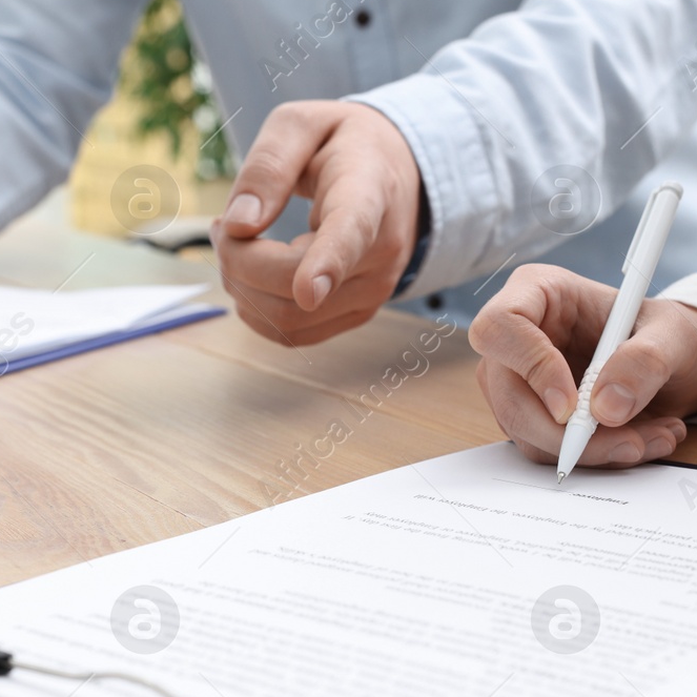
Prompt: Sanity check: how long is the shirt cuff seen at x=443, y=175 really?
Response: Roughly 0.100 m

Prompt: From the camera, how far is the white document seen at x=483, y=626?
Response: Roughly 0.511 m

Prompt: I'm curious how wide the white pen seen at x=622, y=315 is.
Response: Roughly 0.011 m

